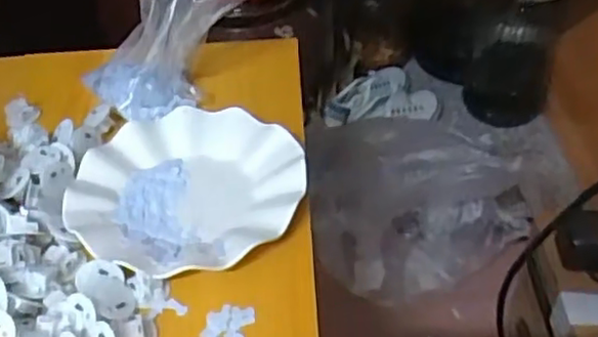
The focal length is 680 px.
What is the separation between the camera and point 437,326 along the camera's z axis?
1.091 metres

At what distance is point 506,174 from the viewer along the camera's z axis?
91.7 cm

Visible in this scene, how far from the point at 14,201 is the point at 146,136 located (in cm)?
12.1

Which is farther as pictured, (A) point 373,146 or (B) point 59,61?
(A) point 373,146

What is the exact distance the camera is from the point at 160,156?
1.921 feet

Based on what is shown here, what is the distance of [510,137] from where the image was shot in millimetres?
1336

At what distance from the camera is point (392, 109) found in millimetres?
1279

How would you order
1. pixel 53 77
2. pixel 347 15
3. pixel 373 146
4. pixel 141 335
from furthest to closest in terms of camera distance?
1. pixel 347 15
2. pixel 373 146
3. pixel 53 77
4. pixel 141 335

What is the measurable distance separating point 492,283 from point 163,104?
26.71 inches

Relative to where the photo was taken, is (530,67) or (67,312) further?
(530,67)

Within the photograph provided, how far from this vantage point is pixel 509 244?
110.3 cm

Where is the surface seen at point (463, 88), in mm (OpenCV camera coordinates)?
(346, -169, 1447)

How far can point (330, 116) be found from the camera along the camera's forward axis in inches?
52.53

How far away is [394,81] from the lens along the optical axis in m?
1.375

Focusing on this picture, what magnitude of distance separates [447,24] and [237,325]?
1034 mm

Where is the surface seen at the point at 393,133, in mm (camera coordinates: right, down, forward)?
(153, -57, 1110)

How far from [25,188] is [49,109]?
143mm

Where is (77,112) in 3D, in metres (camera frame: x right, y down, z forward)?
(-0.218, -0.056, 0.665)

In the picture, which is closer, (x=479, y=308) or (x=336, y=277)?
(x=479, y=308)

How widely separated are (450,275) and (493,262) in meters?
0.070

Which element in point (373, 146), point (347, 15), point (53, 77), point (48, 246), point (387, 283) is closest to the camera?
point (48, 246)

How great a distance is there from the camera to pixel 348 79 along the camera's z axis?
4.712ft

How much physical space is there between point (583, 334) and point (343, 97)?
0.723m
